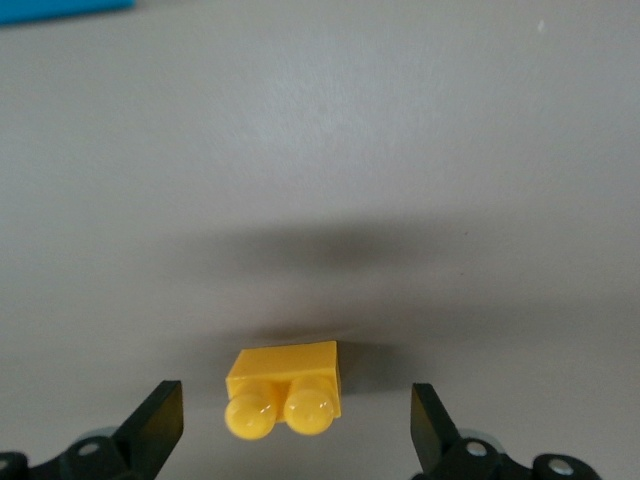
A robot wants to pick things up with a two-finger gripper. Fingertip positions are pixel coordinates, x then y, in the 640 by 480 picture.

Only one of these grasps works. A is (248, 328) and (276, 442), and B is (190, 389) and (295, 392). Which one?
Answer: A

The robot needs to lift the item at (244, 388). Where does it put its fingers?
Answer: [[281, 444], [289, 325]]

